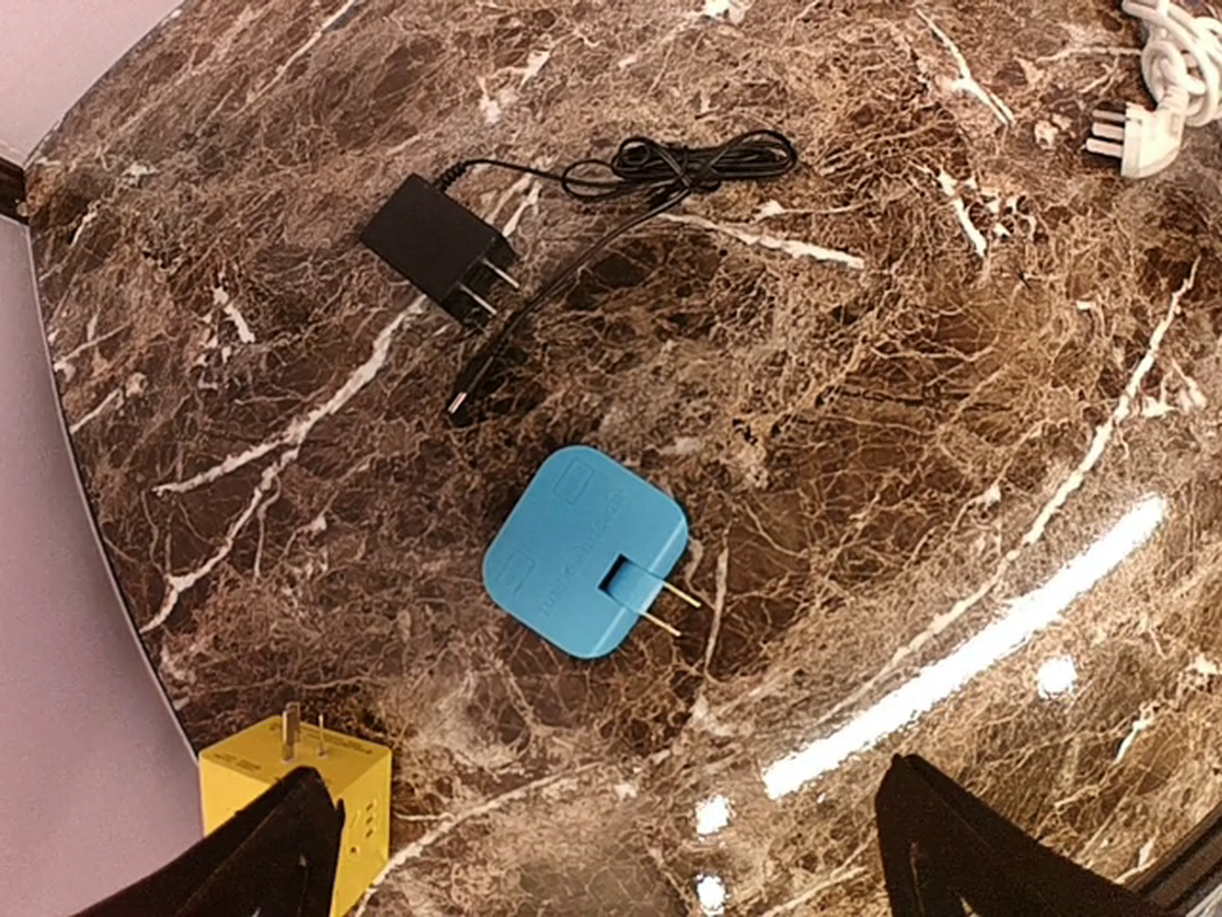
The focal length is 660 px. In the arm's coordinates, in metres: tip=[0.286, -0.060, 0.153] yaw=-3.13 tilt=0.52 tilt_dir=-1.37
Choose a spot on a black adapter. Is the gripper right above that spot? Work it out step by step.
Black adapter: pixel (455, 256)
Where the gripper would land: (650, 643)
Offset right in the picture ≈ -0.065 m
Offset up in the picture ≈ 0.140 m
Picture right, in the arm's axes = (cos(yaw), sin(yaw)) = (cos(-3.13), sin(-3.13)) = (-1.000, -0.012)
Picture up, in the arm's axes = (-sin(yaw), cos(yaw)) = (0.012, -1.000)
Move = offset right × picture right + offset up × picture up = -0.065 × (-1.000, -0.012) + 0.140 × (0.012, -1.000) = (0.067, -0.139) m
New position = tip + move = (0.286, -0.060) + (0.067, -0.139) = (0.353, -0.199) m
Length of the move = √(0.067² + (-0.139)²) = 0.154 m
Lined up (within 0.02 m)? 0.154 ≥ 0.02, so no
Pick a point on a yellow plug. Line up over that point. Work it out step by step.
Yellow plug: pixel (252, 759)
Where the gripper would land: (650, 643)
Offset right in the picture ≈ -0.144 m
Offset up in the picture ≈ -0.044 m
Picture right, in the arm's axes = (cos(yaw), sin(yaw)) = (cos(-3.13), sin(-3.13)) = (-1.000, -0.012)
Picture up, in the arm's axes = (-sin(yaw), cos(yaw)) = (0.012, -1.000)
Move = offset right × picture right + offset up × picture up = -0.144 × (-1.000, -0.012) + (-0.044) × (0.012, -1.000) = (0.143, 0.046) m
New position = tip + move = (0.286, -0.060) + (0.143, 0.046) = (0.429, -0.014) m
Length of the move = √(0.143² + 0.046²) = 0.150 m
Lined up already (within 0.02 m)? 0.150 ≥ 0.02, so no
